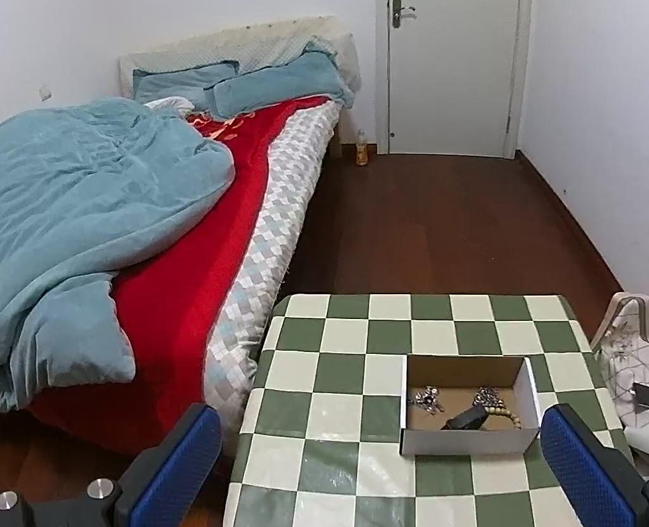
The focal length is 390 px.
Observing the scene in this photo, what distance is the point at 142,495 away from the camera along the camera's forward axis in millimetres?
70

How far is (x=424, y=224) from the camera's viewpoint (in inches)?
68.31

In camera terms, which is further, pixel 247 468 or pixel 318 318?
pixel 318 318

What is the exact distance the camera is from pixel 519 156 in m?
2.25

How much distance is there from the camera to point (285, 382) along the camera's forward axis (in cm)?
57.1

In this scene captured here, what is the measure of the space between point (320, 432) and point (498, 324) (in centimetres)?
35.7

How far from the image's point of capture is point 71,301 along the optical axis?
557 mm

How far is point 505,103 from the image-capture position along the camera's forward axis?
2113 mm

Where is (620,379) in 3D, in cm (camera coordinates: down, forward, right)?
(27.7, 71.6, 71.4)

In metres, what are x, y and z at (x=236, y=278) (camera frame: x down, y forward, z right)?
(0.028, 0.755, -0.173)

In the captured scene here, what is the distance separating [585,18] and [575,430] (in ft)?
6.27

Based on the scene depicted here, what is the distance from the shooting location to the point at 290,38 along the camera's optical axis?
6.581 feet

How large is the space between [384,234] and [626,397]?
3.885ft

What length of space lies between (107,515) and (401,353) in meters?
0.57

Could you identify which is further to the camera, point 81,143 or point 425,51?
point 425,51

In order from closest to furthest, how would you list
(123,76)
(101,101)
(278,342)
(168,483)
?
1. (168,483)
2. (278,342)
3. (101,101)
4. (123,76)

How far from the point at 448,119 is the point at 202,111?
148.1cm

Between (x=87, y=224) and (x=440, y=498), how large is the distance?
0.78 meters

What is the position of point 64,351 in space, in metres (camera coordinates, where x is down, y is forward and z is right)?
(0.129, 0.512, -0.424)

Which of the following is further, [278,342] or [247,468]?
[278,342]

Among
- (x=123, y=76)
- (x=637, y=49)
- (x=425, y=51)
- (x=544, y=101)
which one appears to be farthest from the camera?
(x=123, y=76)

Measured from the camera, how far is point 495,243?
1575mm

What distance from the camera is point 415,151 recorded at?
2.42 meters
